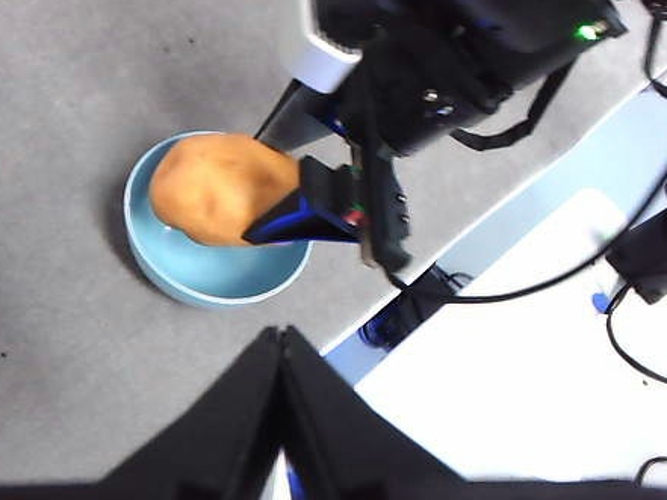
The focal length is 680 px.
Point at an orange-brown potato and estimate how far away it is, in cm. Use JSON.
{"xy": [215, 183], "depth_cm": 37.9}
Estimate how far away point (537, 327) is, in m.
0.54
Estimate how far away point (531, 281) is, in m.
0.56
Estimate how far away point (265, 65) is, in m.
0.56
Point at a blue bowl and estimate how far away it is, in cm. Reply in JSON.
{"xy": [204, 277], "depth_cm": 45.2}
